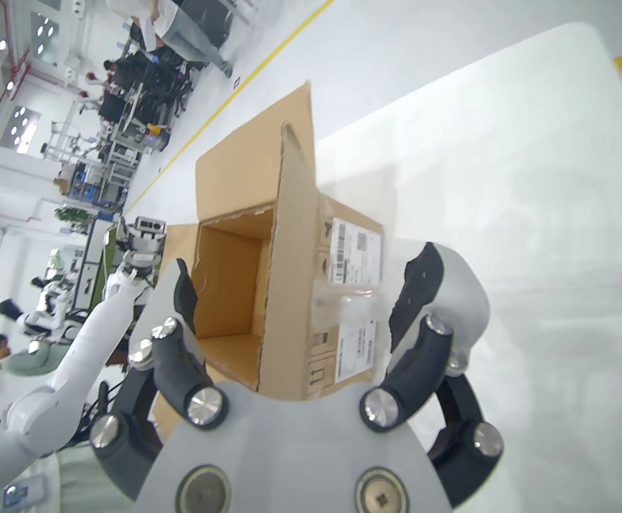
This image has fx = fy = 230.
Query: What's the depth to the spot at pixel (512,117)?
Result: Estimated at 25.8 cm.
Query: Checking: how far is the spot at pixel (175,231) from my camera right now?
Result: 49.6 cm, roughly.
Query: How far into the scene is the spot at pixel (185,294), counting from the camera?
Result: The spot at pixel (185,294) sits about 9.8 cm away.
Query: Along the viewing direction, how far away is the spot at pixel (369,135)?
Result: 41.0 cm.
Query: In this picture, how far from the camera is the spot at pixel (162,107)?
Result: Looks like 375.0 cm.
